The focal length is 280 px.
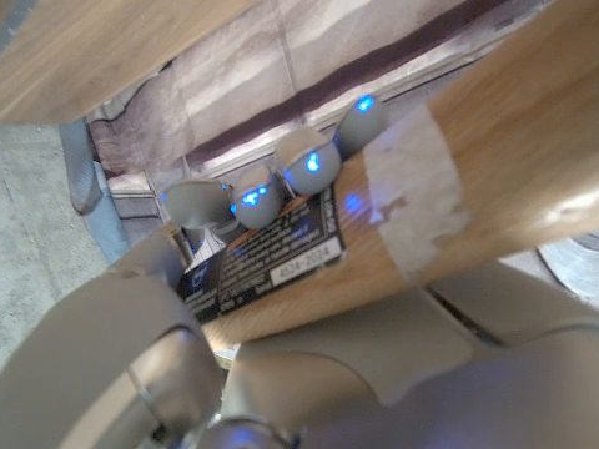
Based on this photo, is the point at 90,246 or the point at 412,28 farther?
the point at 90,246

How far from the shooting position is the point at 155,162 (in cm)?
67.2

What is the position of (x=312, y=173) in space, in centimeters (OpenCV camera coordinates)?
(0.3, -1.3, 7.9)

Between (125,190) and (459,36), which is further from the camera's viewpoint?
(125,190)

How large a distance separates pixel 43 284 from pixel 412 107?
2.814ft

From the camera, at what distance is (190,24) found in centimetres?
45.6

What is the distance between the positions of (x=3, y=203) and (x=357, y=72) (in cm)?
79.1

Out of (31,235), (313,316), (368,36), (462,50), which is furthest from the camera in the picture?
(31,235)

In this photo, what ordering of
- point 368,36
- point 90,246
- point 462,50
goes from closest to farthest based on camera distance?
point 462,50 → point 368,36 → point 90,246

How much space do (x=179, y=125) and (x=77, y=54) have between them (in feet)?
0.645

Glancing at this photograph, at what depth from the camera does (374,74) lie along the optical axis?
40.9cm

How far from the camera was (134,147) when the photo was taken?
0.706 metres

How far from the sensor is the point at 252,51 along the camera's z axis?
484 millimetres

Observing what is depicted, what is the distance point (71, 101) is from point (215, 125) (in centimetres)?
35.3

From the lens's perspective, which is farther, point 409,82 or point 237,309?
point 409,82

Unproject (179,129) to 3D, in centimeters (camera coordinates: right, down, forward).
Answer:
(-26.7, -19.2, 59.4)

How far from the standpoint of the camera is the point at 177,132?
0.599 meters

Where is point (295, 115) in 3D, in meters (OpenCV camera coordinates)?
(-0.010, -0.170, 0.476)

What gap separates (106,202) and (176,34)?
1.532 ft

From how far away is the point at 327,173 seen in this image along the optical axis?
0.079 m

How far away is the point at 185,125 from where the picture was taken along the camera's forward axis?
582 mm

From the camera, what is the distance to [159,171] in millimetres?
674

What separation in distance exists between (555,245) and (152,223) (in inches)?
32.50
